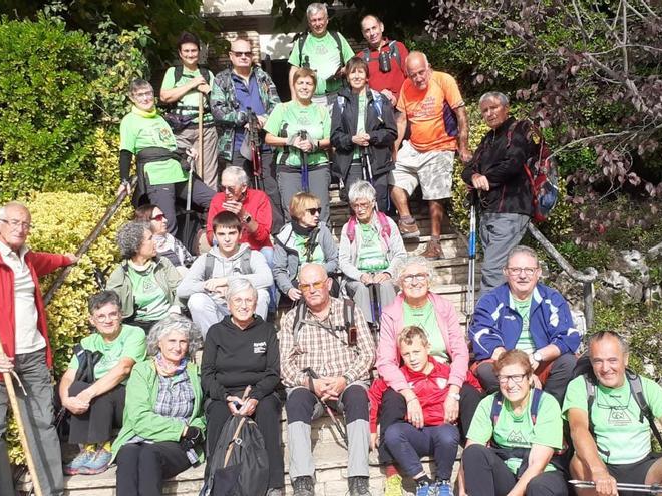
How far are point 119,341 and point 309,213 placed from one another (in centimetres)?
190

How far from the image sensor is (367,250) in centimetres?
666

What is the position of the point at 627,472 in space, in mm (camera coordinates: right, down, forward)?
(1818, 1379, 4914)

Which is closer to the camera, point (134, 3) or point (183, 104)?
point (183, 104)

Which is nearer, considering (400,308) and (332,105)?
(400,308)

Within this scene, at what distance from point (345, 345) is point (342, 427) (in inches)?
25.3

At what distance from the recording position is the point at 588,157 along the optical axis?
8534mm

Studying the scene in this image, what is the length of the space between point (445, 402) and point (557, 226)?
3.31 m

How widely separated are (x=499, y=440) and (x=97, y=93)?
599cm

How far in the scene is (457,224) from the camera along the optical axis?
8117 mm

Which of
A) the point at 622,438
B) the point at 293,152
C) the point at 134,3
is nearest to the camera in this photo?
the point at 622,438

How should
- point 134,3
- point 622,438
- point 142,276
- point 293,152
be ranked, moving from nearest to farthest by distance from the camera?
point 622,438, point 142,276, point 293,152, point 134,3

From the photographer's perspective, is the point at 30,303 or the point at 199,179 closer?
the point at 30,303

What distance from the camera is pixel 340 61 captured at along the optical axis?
8.45 meters

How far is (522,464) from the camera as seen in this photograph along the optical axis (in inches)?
196

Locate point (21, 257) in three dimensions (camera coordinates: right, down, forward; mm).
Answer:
(-2055, 60, 5228)

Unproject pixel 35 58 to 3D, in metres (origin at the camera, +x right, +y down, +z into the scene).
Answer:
(-3.03, -1.95, 8.09)

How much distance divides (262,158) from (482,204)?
243 cm

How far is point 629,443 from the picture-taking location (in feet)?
16.2

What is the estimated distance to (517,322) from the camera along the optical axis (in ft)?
18.7

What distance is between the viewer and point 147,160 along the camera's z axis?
7.60 meters

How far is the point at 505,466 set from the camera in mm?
4983

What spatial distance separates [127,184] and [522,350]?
13.4 ft
